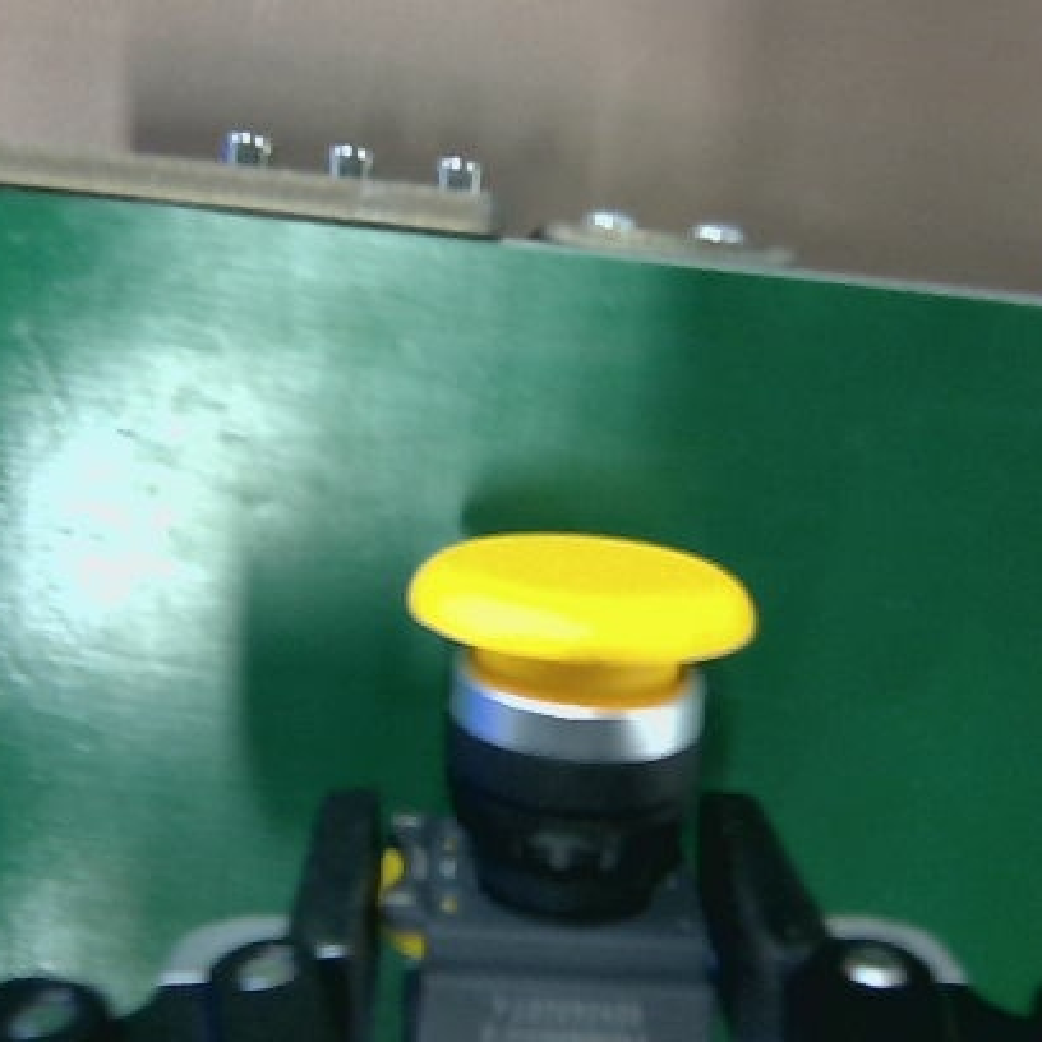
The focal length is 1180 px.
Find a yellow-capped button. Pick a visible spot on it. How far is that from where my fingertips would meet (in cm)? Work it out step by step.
Where the fingertips would meet: pixel (555, 858), depth ≈ 16.0 cm
Yellow-capped button: pixel (568, 619), depth ≈ 13.1 cm
Forward = object depth − fingertip depth = 13.1 − 16.0 = -2.9 cm
Right of the fingertips ≈ -0.1 cm
Down from the fingertips ≈ -3.7 cm
Straight-line distance = √(forward² + right² + down²) = √((-2.9)² + (-0.1)² + (-3.7)²) = 4.7 cm
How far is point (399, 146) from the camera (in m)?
0.22
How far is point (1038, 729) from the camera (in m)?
0.17
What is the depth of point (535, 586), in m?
0.13
